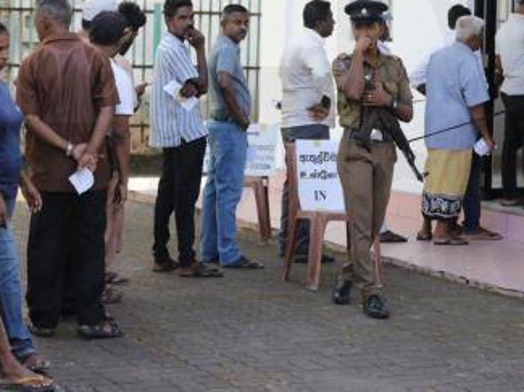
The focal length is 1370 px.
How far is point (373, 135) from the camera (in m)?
8.62
